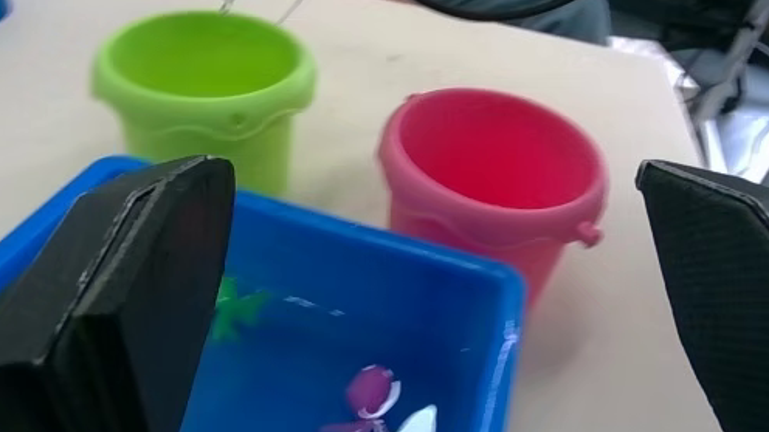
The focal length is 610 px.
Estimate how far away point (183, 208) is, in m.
0.076
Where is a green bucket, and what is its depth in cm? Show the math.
Pixel: (244, 98)
Endpoints: (96, 57), (292, 116)
Size in pixels = sqrt((292 - 96)^2 + (116 - 57)^2) = 205 px
True size: about 10.4 cm
Distance = focal length * true size / size in pixels = 610 * 10.4 / 205 = 30.9 cm
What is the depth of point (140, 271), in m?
0.063
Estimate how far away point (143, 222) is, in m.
0.068
